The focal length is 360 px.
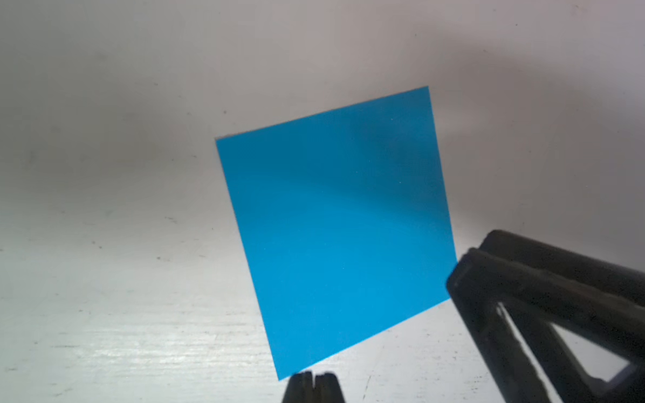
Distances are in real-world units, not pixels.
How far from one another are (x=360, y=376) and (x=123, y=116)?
0.171 meters

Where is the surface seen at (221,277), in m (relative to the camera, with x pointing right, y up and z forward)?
(-0.048, -0.033, 0.172)

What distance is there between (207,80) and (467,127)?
0.147m

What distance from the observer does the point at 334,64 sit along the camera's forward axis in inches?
7.04

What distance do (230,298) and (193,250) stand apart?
28 millimetres

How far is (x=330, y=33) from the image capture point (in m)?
0.176

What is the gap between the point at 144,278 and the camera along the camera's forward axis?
0.526 ft

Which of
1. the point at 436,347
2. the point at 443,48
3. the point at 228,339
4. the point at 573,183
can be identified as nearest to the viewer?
the point at 228,339

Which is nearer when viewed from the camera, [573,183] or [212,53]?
[212,53]

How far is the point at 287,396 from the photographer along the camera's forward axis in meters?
0.085

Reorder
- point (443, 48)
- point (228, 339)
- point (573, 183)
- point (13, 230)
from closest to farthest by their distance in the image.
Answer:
point (13, 230)
point (228, 339)
point (443, 48)
point (573, 183)

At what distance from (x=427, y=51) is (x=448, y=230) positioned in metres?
0.097

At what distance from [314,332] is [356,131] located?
0.100 m

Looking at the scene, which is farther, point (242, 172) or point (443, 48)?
point (443, 48)

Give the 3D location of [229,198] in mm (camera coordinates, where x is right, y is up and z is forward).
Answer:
(-44, 2, 169)

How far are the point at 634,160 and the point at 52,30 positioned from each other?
36.1cm

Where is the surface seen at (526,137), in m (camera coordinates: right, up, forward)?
(0.128, 0.038, 0.229)

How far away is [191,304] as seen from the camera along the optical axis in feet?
0.554

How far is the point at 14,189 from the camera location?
140mm

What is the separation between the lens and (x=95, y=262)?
153mm

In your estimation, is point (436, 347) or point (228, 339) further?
point (436, 347)

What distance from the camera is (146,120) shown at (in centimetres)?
15.3

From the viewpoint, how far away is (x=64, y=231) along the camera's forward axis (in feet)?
0.484
